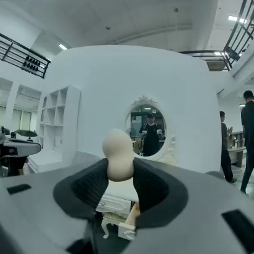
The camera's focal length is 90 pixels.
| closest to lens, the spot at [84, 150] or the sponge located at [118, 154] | sponge located at [118, 154] |
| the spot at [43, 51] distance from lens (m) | 2.3 |
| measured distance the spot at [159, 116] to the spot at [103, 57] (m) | 1.4 |
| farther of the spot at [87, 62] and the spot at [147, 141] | spot at [87, 62] |
